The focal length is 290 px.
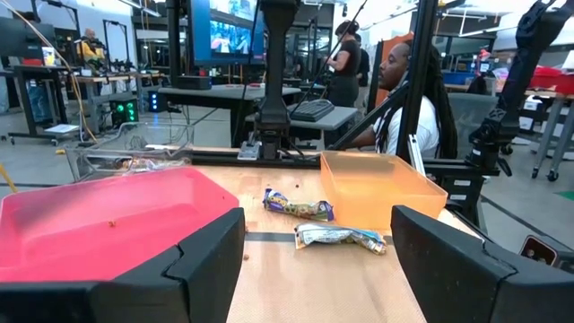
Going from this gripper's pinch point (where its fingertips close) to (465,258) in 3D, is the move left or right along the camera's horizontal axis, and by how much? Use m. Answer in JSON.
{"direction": "right", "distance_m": 0.031}

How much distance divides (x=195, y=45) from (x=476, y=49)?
210.29 inches

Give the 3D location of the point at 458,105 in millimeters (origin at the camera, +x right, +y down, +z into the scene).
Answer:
(866, -301, 1470)

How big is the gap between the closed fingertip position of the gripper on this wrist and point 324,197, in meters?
0.499

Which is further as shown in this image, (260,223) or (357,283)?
(260,223)

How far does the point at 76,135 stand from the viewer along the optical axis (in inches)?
161.39

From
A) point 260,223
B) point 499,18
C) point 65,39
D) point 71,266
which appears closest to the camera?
point 71,266

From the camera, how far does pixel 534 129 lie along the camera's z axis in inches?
188.53

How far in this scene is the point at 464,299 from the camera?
6.8 cm

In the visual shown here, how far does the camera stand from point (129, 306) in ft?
0.140

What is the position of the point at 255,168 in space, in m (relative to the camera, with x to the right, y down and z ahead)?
(-0.089, 0.010, 0.758)

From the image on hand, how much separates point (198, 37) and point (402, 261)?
4.134ft

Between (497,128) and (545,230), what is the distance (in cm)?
240.4

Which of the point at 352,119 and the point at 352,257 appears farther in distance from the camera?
the point at 352,119

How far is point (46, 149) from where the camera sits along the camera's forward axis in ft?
11.806

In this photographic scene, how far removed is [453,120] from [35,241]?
1.387 m

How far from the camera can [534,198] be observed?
9.980ft

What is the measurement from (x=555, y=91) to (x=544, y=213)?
1.854 meters

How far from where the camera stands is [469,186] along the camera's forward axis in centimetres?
81.0

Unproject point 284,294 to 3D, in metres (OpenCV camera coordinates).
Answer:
(-0.005, 0.153, 0.339)

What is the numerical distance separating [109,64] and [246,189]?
17.278 ft

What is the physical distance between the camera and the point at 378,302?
33.3cm

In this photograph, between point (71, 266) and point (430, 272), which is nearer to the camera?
point (430, 272)

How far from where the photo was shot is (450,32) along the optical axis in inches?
196.15

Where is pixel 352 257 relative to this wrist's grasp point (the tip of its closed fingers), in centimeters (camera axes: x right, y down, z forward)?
(7.9, 11.4, 30.4)

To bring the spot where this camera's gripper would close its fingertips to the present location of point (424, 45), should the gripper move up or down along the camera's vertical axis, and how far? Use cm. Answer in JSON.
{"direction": "up", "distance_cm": 30.7}

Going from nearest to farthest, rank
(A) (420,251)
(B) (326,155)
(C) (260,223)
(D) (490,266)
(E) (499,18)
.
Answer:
(D) (490,266), (A) (420,251), (C) (260,223), (B) (326,155), (E) (499,18)
